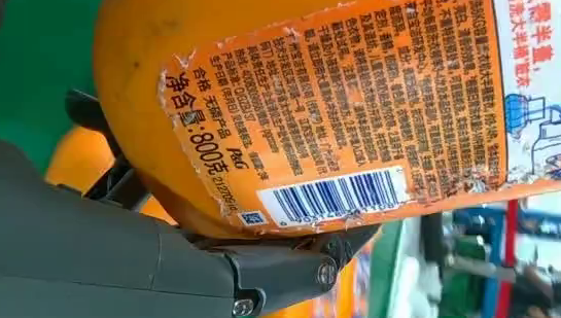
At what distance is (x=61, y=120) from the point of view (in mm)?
246

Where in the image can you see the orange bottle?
[395,63]

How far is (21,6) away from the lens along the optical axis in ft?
0.736

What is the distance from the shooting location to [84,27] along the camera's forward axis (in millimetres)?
256

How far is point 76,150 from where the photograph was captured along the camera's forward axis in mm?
233

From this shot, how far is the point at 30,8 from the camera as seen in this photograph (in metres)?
0.228

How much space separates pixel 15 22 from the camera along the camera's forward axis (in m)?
0.223
